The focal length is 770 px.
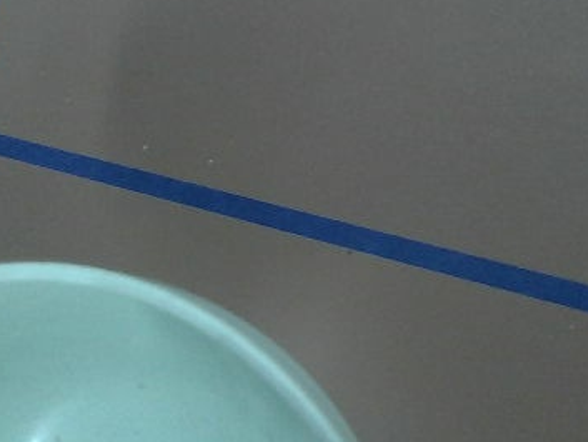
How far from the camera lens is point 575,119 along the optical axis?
0.284m

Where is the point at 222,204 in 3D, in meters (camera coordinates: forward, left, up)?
(0.334, 0.031, 0.007)

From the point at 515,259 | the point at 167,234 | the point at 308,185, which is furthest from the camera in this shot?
the point at 167,234

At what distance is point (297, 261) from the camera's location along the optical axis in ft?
1.062

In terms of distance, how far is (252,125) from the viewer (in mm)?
328

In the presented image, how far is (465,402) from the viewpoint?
0.994 ft

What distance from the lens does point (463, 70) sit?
0.297 metres

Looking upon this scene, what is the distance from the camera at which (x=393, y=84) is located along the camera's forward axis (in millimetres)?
307

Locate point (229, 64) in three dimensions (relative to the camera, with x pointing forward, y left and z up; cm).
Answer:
(33.0, 2.8, 6.8)

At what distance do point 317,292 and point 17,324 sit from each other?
15.1cm

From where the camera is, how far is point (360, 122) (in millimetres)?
312

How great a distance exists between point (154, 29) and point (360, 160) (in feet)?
0.369

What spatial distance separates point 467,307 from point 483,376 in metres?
0.027

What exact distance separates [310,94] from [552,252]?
0.116m

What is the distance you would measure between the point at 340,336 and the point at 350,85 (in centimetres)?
10.3

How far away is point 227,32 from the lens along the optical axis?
1.083 ft

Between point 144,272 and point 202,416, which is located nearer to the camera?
point 202,416

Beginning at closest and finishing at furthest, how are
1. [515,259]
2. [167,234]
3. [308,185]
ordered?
[515,259] < [308,185] < [167,234]

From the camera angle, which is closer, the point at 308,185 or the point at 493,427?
the point at 493,427

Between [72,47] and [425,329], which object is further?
[72,47]

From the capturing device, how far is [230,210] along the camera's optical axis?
1.093 ft

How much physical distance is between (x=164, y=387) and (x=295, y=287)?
13.3 centimetres

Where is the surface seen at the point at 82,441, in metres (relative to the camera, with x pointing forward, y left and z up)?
(0.202, 0.054, -0.056)
